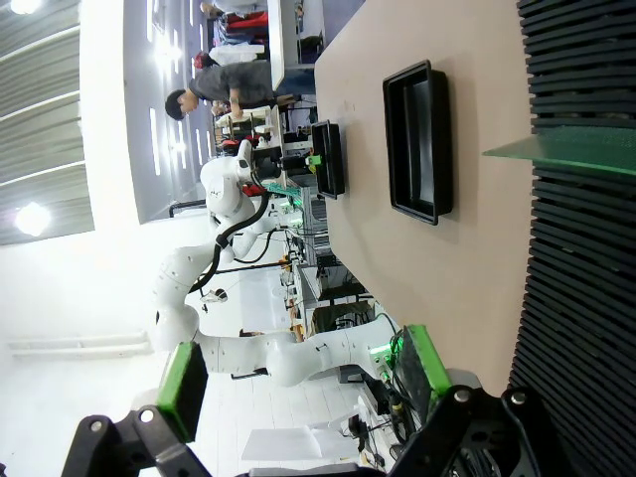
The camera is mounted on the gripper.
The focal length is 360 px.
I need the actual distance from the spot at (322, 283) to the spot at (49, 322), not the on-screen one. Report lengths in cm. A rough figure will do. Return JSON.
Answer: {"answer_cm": 374}
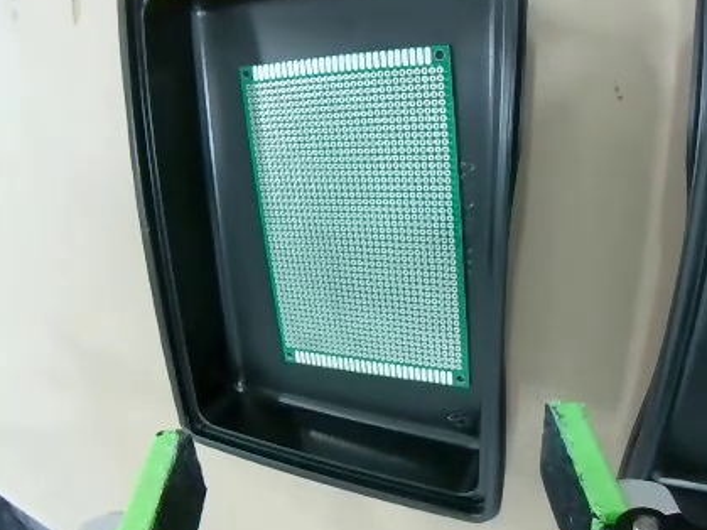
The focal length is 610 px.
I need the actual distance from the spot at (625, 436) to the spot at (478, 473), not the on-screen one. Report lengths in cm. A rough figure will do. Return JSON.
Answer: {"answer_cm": 5}
